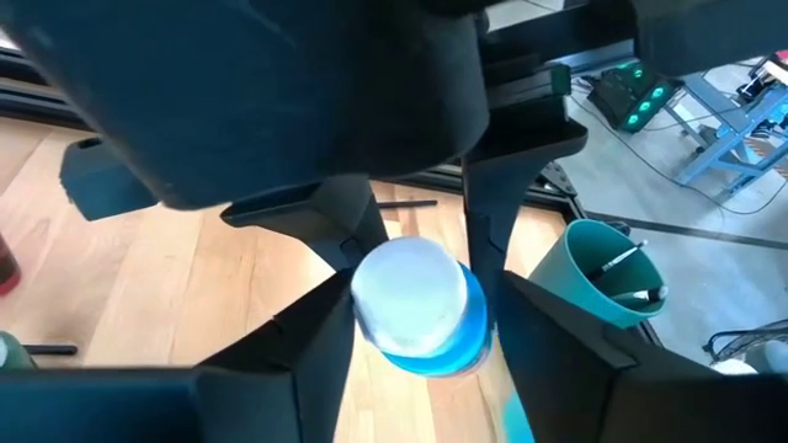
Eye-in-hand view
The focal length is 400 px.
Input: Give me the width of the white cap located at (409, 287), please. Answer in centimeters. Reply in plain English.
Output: Around 2.6 centimetres, I'd say.
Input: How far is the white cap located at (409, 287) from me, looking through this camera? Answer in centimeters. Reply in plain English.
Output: Roughly 8.9 centimetres from the viewpoint.
